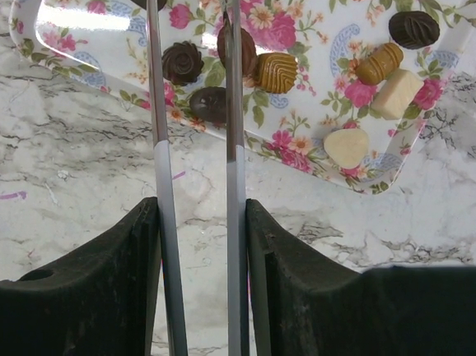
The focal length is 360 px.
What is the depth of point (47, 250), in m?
0.27
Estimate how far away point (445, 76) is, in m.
0.27
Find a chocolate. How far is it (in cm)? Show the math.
Position in the image: (413, 27)
Edges: (389, 30), (439, 30)
Apparent size = 439 - 389 = 50 px
Real size ≈ 3.4 cm
Distance from the camera = focal length × real size / apparent size = 360 × 3.4 / 50 = 24.5 cm
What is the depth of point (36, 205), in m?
0.26
